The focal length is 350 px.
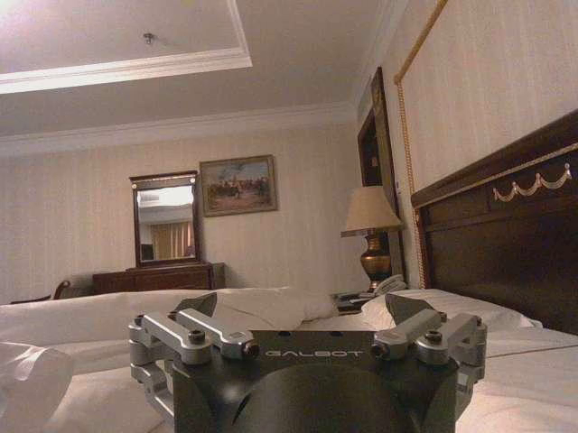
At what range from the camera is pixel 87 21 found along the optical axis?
232.5cm

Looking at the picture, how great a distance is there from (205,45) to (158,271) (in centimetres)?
196.5

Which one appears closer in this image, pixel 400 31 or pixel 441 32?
pixel 441 32

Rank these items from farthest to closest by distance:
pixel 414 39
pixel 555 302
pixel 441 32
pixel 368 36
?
1. pixel 368 36
2. pixel 414 39
3. pixel 441 32
4. pixel 555 302

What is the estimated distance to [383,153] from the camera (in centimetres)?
264.1

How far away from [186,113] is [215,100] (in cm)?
40.6

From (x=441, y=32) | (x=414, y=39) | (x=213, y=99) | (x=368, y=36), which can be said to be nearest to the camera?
(x=441, y=32)

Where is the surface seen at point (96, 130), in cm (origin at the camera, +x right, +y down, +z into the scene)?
(-202.9, -94.8, 377.0)

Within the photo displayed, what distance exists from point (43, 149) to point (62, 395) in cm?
412.5

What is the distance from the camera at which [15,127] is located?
140.54 inches

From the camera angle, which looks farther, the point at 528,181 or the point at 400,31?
the point at 400,31

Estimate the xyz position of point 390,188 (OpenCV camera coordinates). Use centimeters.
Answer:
(76.7, -21.4, 256.6)

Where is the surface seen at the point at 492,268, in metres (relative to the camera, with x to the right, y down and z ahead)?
(0.721, 0.174, 1.218)

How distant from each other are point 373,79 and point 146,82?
1861 millimetres

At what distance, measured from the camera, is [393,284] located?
2.045 m

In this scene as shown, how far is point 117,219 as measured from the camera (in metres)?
3.712

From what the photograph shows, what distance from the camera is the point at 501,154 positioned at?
108.8 centimetres

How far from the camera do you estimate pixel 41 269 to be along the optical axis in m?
3.688

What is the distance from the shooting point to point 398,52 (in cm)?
216.6

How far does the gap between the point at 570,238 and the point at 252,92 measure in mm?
2935

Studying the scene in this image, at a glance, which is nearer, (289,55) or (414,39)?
(414,39)

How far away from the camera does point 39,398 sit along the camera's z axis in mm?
494

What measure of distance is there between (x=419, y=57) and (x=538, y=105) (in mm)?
1011
